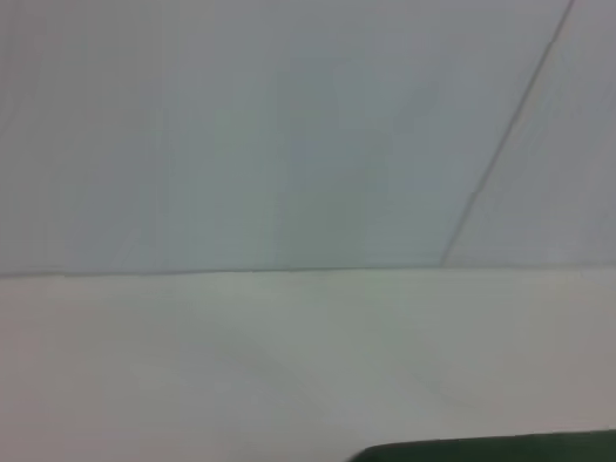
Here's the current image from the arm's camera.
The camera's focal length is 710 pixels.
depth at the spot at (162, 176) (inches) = 15
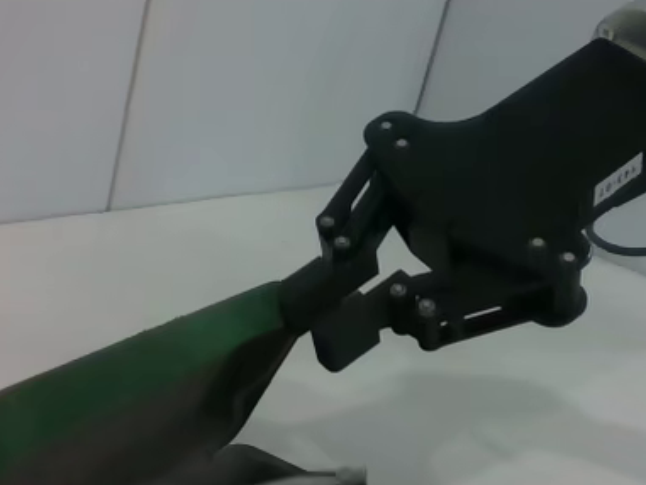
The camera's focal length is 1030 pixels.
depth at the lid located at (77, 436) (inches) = 9
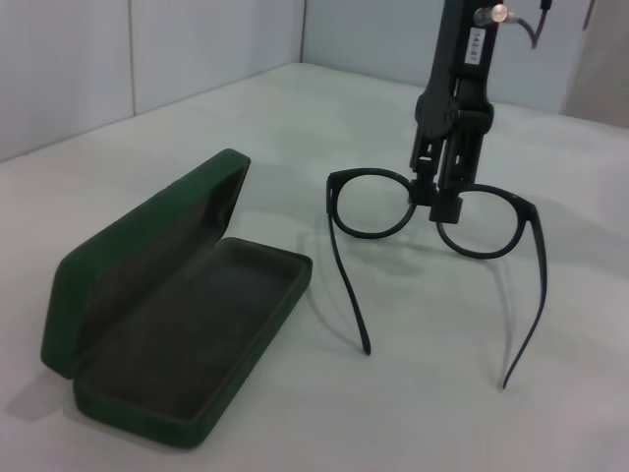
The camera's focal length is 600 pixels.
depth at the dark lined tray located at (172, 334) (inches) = 12
